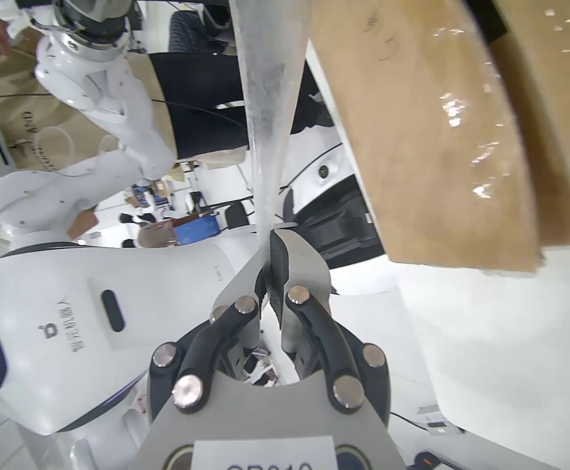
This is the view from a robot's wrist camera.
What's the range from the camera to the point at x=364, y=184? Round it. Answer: Roughly 19 centimeters.
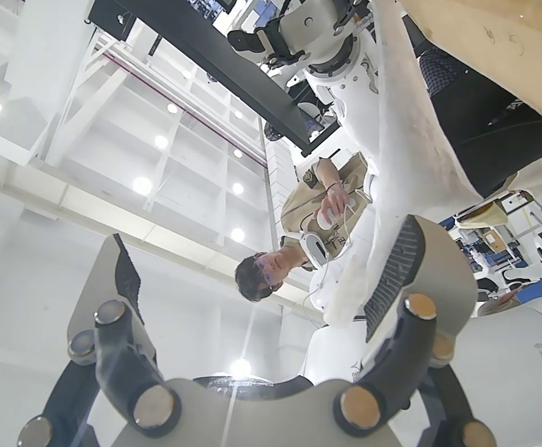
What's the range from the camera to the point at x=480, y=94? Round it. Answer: Roughly 70 centimeters.
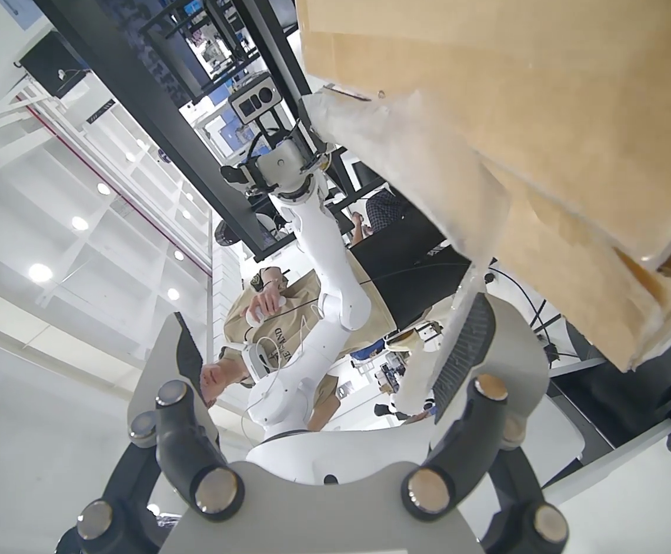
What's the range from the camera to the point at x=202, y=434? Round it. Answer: Roughly 7 centimeters.
